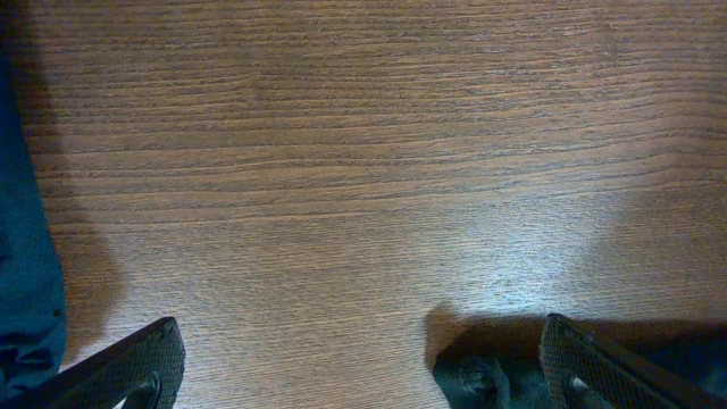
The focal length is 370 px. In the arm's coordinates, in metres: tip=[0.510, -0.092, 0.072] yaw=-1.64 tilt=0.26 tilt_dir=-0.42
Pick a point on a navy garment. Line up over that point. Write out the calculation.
Navy garment: at (31, 276)
Going straight down, the gripper lands at: (347, 242)
Error right in the image: about -0.127 m
Error up in the image: about -0.007 m
Image right, in the arm's axes = (cos(yaw), sin(yaw)) = (cos(-1.64), sin(-1.64)) = (-0.069, -0.998)
Image up, in the arm's axes = (-sin(yaw), cos(yaw)) = (0.998, -0.069)
Move = error right * image right + error up * image up = -0.127 * (-0.069, -0.998) + (-0.007) * (0.998, -0.069) = (0.002, 0.127) m
Goal = tip + move = (0.510, -0.092) + (0.002, 0.127) = (0.512, 0.035) m
Length of the move = sqrt(0.002^2 + 0.127^2) = 0.127 m
Already lined up (within 0.02 m)? 0.127 >= 0.02, so no
